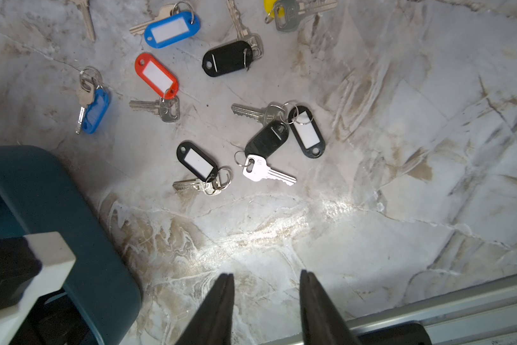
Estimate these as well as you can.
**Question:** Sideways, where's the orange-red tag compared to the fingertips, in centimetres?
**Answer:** left by 11.3

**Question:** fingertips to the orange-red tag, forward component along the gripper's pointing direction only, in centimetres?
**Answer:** 15.5

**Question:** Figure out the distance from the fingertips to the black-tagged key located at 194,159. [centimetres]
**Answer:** 14.9

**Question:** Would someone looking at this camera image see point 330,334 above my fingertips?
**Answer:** no

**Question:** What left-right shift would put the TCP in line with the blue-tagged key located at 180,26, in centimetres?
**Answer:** left by 7.9

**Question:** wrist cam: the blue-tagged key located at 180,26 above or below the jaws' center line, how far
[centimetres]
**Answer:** up by 10.4

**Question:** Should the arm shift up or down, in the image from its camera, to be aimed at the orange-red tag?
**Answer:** up

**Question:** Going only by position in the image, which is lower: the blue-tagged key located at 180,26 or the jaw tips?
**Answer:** the jaw tips

